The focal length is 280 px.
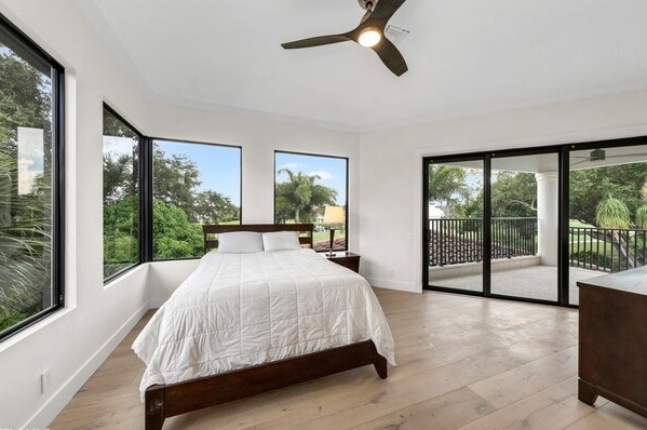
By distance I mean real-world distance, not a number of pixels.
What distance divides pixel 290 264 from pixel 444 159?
3.12 metres

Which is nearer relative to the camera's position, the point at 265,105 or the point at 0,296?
the point at 0,296

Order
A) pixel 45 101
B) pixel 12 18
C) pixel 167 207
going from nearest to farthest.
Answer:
pixel 12 18
pixel 45 101
pixel 167 207

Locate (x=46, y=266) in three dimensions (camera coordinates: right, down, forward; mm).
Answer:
(-1769, 329, 1749)

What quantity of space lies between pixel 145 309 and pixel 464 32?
443 centimetres

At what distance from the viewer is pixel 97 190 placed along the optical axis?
88.5 inches

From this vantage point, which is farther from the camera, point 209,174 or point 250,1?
point 209,174

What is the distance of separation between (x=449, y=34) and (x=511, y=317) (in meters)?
3.16

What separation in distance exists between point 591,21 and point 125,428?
4242mm

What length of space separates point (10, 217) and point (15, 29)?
3.30 ft

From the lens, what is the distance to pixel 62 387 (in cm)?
172

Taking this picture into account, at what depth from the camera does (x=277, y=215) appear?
4.27m

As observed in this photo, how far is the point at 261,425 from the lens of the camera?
1612 mm

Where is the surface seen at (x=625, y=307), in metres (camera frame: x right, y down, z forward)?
(1.79, 0.55, 1.63)

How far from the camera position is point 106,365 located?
2216 millimetres

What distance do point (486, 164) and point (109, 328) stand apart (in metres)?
4.92

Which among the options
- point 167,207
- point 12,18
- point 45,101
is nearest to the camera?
point 12,18

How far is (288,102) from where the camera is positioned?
12.1 ft

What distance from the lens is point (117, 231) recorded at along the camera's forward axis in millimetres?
2802

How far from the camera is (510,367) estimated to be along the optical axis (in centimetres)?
221

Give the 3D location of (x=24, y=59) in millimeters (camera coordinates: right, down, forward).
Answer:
(-1724, -891, 1586)

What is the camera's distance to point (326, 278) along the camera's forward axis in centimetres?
203
